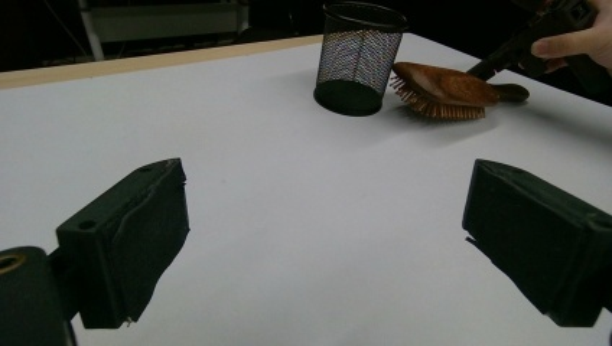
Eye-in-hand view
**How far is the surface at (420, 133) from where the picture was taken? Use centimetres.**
34.3 cm.

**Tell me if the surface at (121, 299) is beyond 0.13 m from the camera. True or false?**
False.

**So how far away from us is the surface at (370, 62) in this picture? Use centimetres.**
31.7 cm.

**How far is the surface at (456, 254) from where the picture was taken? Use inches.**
8.6 in.

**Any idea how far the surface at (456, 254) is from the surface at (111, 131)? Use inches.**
11.8 in.

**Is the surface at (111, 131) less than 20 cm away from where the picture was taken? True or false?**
False.

